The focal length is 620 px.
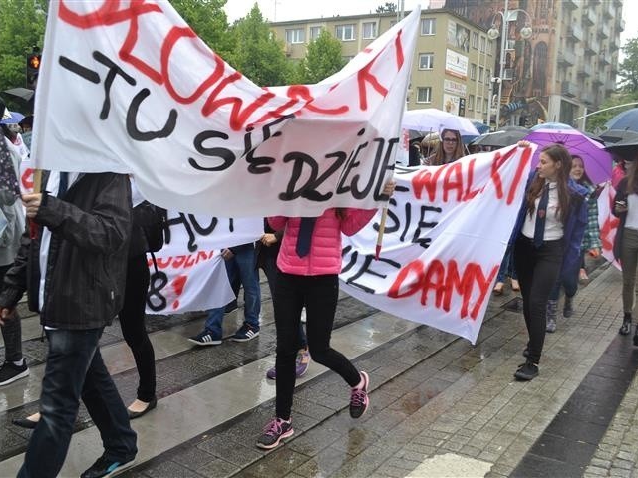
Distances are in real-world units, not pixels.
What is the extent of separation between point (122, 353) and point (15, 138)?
8.09 ft

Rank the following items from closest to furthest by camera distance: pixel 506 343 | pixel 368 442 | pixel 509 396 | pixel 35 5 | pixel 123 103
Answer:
pixel 123 103, pixel 368 442, pixel 509 396, pixel 506 343, pixel 35 5

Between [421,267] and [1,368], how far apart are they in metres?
3.45

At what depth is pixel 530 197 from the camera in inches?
209

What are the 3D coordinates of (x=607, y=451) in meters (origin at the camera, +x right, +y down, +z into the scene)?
(1.79, 1.32, 3.85)

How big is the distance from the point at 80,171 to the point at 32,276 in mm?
694

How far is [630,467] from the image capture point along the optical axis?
12.0ft

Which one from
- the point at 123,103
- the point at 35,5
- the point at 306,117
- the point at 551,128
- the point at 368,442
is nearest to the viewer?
the point at 123,103

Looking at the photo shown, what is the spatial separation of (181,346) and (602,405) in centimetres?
344

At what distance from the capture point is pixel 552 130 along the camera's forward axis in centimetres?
775

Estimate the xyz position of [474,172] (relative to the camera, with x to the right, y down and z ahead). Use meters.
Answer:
(1.39, -0.59, 5.56)

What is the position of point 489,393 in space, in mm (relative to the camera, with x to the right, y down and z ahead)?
(1304, 1183, 4735)

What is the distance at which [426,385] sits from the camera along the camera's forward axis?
4.86 meters

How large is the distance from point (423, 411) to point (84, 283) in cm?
260

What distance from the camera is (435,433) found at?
158 inches

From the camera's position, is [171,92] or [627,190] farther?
[627,190]

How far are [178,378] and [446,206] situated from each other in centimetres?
277

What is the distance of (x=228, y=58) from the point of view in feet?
104

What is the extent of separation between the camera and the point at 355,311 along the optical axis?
22.7 ft

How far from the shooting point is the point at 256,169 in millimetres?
3247

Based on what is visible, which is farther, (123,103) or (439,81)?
(439,81)

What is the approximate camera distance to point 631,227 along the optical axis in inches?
248
